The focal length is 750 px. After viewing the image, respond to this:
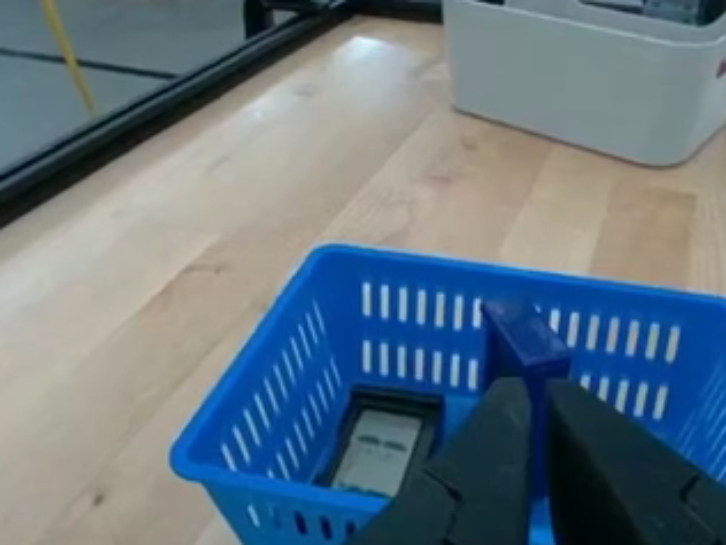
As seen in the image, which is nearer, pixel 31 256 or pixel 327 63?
pixel 31 256

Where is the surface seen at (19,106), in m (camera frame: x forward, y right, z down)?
(2.694, -1.150, -0.561)

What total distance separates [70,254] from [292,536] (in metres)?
0.249

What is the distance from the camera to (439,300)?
275 mm

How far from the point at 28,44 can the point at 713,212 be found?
3330mm

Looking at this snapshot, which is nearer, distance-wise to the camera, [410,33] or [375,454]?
[375,454]

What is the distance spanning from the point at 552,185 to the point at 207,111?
259mm

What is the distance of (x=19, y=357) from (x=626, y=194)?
1.065ft

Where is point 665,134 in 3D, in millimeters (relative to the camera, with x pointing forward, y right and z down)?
(438, 186, -85)

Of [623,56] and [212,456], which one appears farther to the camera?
[623,56]

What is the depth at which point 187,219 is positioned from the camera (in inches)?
16.69

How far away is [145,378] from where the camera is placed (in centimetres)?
31.7

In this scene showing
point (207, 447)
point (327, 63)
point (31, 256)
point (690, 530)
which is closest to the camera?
point (690, 530)

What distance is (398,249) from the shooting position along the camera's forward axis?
1.277 ft

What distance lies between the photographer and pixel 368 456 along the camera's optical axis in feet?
0.836

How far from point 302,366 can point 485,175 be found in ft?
0.770

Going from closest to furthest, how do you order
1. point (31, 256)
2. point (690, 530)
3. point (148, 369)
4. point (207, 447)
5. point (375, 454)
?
1. point (690, 530)
2. point (207, 447)
3. point (375, 454)
4. point (148, 369)
5. point (31, 256)

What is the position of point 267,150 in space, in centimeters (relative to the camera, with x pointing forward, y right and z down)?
(49.5, -6.0, -7.9)

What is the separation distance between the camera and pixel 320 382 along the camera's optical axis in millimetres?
271

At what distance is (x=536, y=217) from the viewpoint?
0.411m

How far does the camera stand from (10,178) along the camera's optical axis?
440mm

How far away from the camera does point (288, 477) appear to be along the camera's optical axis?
0.807 feet

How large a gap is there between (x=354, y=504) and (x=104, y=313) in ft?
0.684
